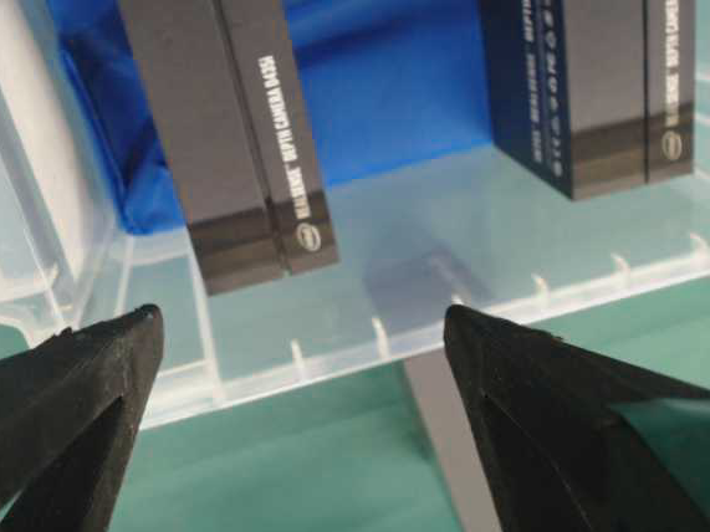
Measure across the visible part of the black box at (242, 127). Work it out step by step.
Actual span ≈ 5.2 cm
Edge pixels: (164, 147), (304, 113)
Span in pixels = sqrt((304 - 164)^2 + (147 - 113)^2) = 144 px
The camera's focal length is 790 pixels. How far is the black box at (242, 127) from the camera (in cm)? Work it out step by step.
Depth = focal length * actual span / span in pixels = 790 * 5.2 / 144 = 28.5 cm
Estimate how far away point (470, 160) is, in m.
0.392
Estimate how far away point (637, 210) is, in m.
0.320
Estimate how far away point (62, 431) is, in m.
0.115
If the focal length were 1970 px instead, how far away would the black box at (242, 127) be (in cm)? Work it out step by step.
Depth = focal length * actual span / span in pixels = 1970 * 5.2 / 144 = 71.1 cm
